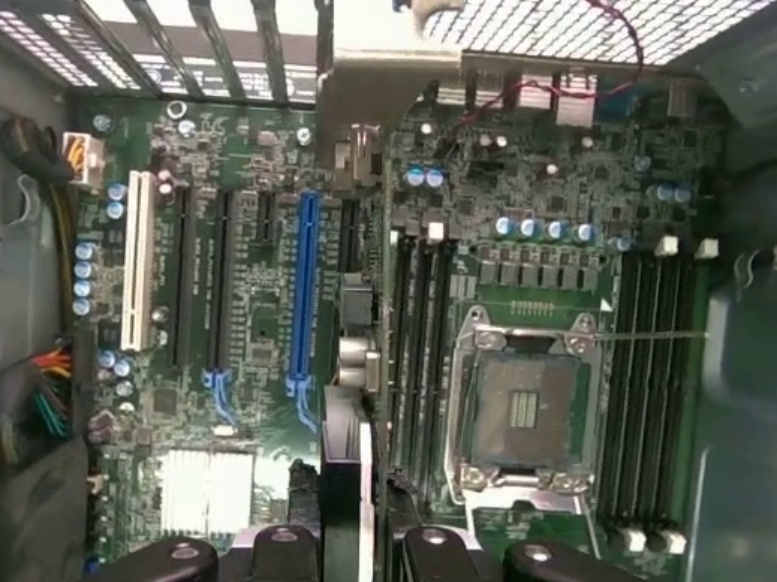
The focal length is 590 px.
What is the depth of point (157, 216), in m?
0.293
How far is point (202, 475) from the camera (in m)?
0.297
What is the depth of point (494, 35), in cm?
23.6
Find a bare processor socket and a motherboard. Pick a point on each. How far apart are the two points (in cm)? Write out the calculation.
Bare processor socket: pixel (526, 413), depth ≈ 30.1 cm
Motherboard: pixel (249, 329), depth ≈ 29.7 cm
Difference across the image ≈ 14.8 cm
Depth difference = 30.1 − 29.7 = 0.4 cm
Straight-line distance = √(difference across the image² + depth difference²) = √(14.8² + 0.4²) = 14.8 cm
